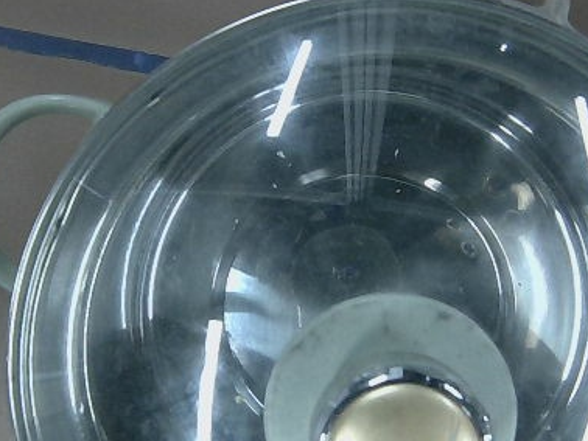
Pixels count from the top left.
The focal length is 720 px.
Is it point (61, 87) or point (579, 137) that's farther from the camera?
point (61, 87)
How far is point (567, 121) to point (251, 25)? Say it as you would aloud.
ten centimetres
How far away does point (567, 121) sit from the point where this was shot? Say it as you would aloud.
twenty-three centimetres
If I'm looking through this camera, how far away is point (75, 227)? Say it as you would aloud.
twenty-three centimetres
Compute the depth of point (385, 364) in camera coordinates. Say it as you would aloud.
eighteen centimetres
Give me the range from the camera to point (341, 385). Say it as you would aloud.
eighteen centimetres
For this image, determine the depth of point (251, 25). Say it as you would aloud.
twenty-one centimetres
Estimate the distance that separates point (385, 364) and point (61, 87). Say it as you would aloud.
twenty-five centimetres
